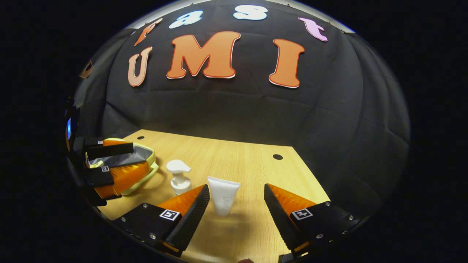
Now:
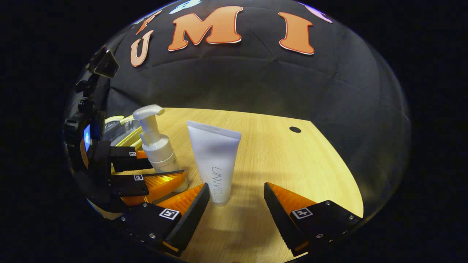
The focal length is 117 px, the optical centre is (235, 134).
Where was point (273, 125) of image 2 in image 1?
[259, 153]
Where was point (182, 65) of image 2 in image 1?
[180, 96]
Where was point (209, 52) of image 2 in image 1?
[205, 85]
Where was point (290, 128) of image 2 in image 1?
[273, 155]
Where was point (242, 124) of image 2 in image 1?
[233, 154]
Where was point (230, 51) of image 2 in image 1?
[224, 85]
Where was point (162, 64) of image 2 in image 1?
[160, 91]
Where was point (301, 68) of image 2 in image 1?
[286, 102]
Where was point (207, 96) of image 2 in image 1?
[202, 126]
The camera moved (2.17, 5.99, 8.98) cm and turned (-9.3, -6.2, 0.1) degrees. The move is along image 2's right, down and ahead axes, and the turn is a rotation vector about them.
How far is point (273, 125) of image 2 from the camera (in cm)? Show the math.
Match in image 1: (259, 153)
Lens distortion: small
Without the rotation = (259, 153) rotated by (9.3, 6.2, -0.1) degrees = (272, 134)
Shift in y = 134 - 125 = 9 px, too small to triangulate
Estimated depth ≈ 47.0 cm
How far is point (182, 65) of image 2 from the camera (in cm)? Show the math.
Match in image 1: (180, 96)
Lens distortion: too large to triangulate
Estimated depth ≈ 43.0 cm
